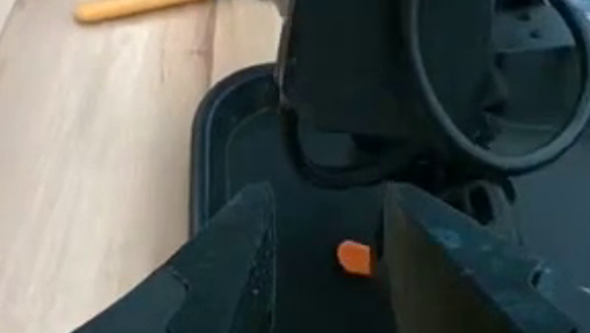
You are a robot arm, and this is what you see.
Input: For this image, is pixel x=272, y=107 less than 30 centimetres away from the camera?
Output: No.
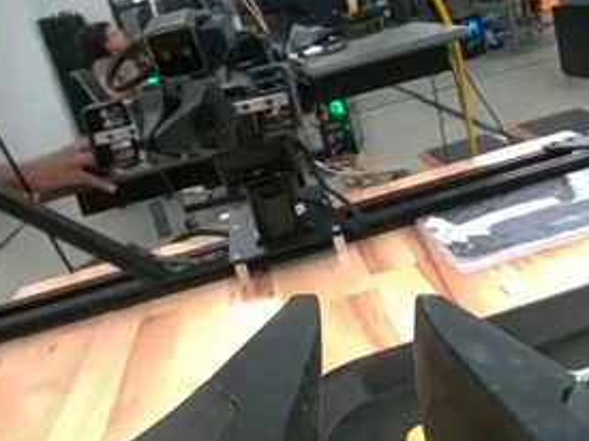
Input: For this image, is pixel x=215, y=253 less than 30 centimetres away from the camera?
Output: No.
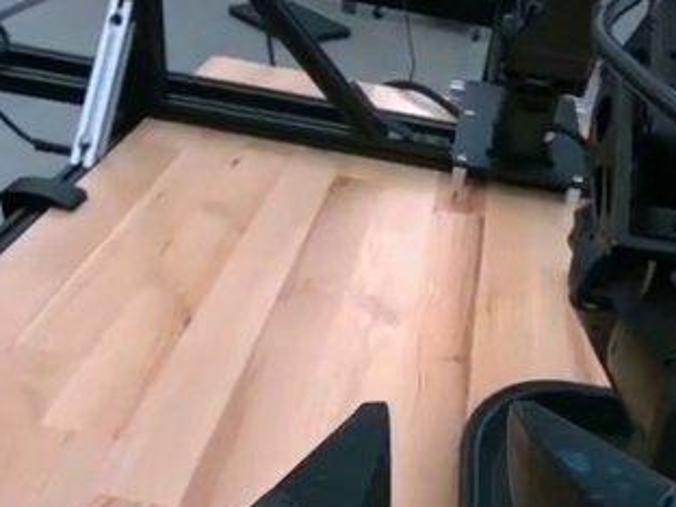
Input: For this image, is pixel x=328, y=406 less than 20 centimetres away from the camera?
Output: No.
